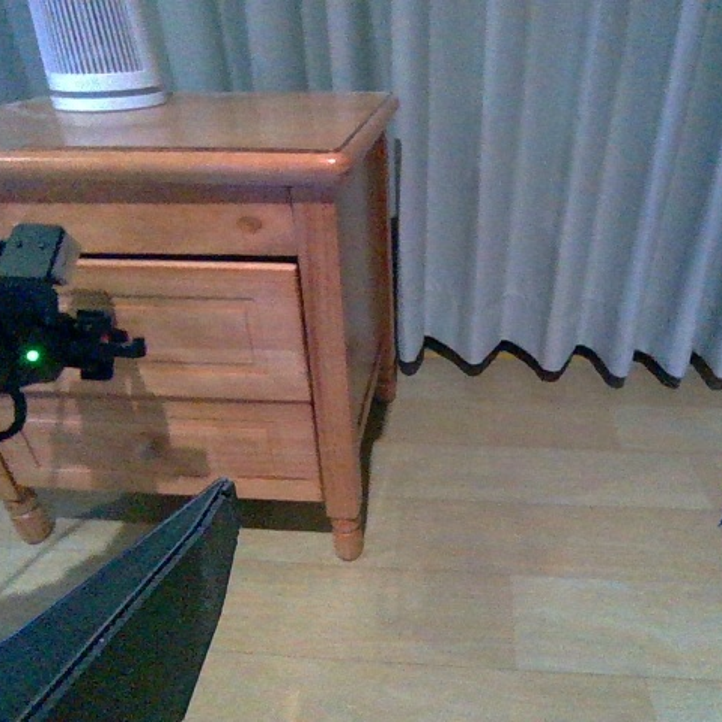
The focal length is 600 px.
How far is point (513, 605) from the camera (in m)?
0.710
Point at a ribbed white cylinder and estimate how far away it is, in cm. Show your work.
Position in the image: (95, 51)
Edges: (42, 65), (149, 39)
Size in the image = sqrt((149 - 42)**2 + (65 - 39)**2) = 110 px
Physical size ~ 11.7 cm
Depth = focal length * physical size / size in the image = 600 * 11.7 / 110 = 63.8 cm
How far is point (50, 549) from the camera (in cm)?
77.9
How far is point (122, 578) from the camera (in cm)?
7.5
